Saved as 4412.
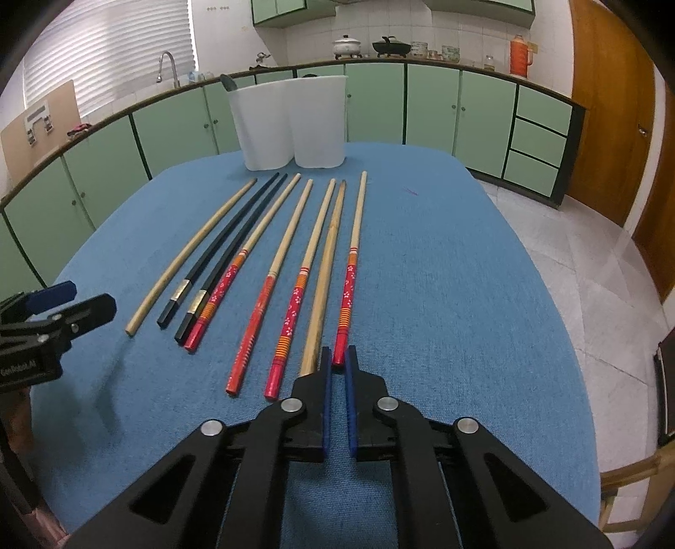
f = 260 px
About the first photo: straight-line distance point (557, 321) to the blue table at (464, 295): 7.5 cm.
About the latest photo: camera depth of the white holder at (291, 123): 27.0 cm.
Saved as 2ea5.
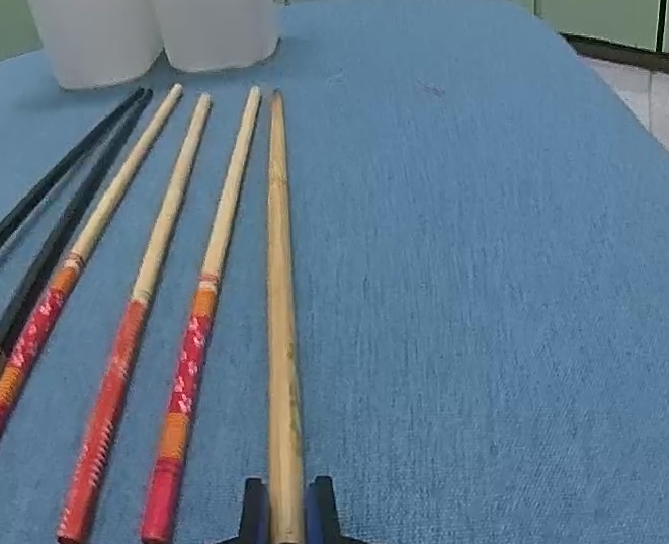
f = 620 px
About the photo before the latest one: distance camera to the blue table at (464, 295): 15.0 cm.
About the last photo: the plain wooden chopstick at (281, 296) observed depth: 17.5 cm.
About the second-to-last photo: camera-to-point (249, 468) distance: 4.8 cm.
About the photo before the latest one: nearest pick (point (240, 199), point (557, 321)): Point (557, 321).
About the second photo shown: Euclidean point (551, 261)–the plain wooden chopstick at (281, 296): 8.3 cm.
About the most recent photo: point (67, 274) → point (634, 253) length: 18.8 cm.
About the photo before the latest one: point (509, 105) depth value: 100.3 cm.
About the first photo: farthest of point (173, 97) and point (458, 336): Point (173, 97).
